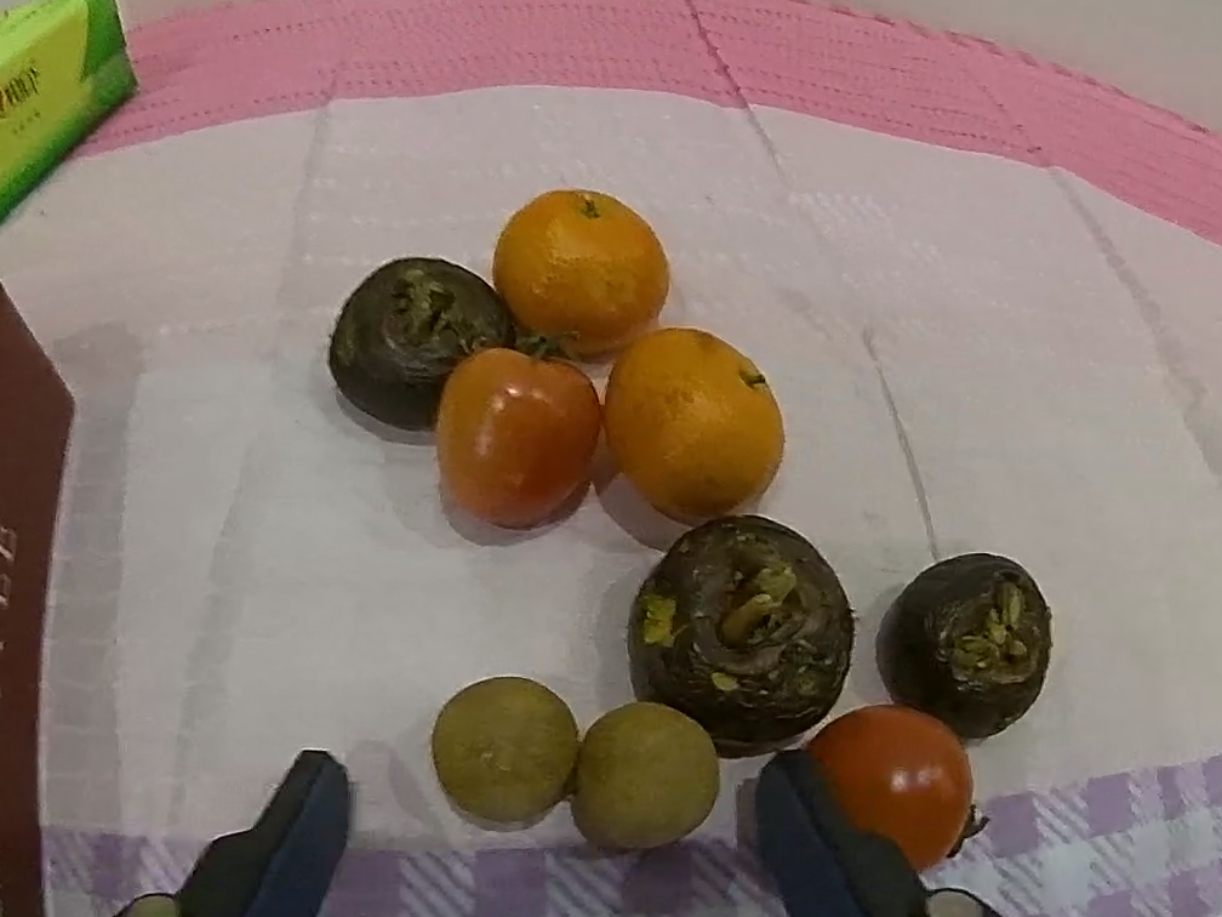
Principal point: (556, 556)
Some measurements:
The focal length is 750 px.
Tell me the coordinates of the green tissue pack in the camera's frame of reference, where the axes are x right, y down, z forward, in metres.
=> (-0.199, -0.185, 0.190)
